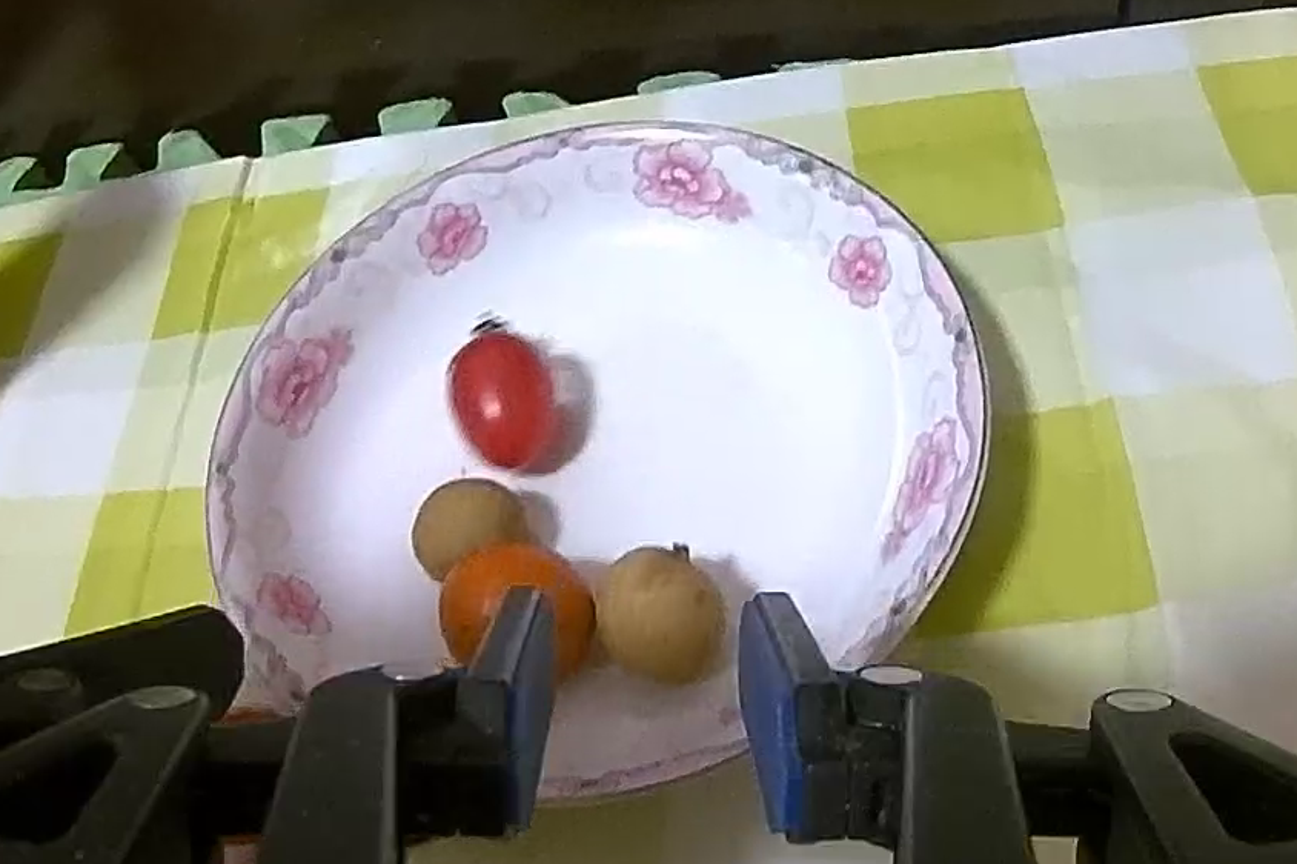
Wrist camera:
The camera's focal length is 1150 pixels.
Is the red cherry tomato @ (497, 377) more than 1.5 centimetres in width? yes
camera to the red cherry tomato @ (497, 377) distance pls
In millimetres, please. It's about 272 millimetres away.
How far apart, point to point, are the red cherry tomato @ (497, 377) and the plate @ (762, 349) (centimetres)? It's about 6.7 centimetres.
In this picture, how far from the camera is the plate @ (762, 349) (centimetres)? Close to 28.7 centimetres.
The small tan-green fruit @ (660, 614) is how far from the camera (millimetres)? That's 225 millimetres.
